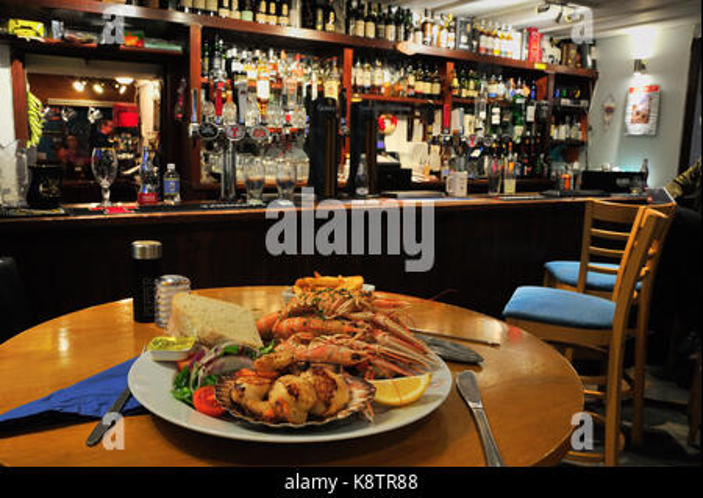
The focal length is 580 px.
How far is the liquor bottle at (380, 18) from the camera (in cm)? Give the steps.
Opposite edges: (381, 2), (380, 39)
Actual size parallel to the image plane ≈ 35.8 cm
Apparent size = √((381 - 380)² + (39 - 2)²) = 37 px
Depth = focal length × actual size / apparent size = 580 × 35.8 / 37 = 561.2 cm
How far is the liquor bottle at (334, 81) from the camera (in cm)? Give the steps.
Opposite edges: (334, 58), (331, 98)
Actual size parallel to the image plane ≈ 36.5 cm
Apparent size = √((334 - 331)² + (98 - 58)²) = 40 px
Depth = focal length × actual size / apparent size = 580 × 36.5 / 40 = 529.2 cm
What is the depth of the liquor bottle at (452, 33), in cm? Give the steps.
Opposite edges: (452, 14), (451, 48)
Actual size parallel to the image plane ≈ 36.4 cm
Apparent size = √((452 - 451)² + (48 - 14)²) = 34 px
Depth = focal length × actual size / apparent size = 580 × 36.4 / 34 = 620.9 cm
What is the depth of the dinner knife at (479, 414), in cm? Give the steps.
Opposite edges: (462, 371), (493, 467)
Actual size parallel to the image plane ≈ 15.1 cm
Apparent size = √((493 - 462)² + (467 - 371)²) = 101 px
Depth = focal length × actual size / apparent size = 580 × 15.1 / 101 = 86.7 cm
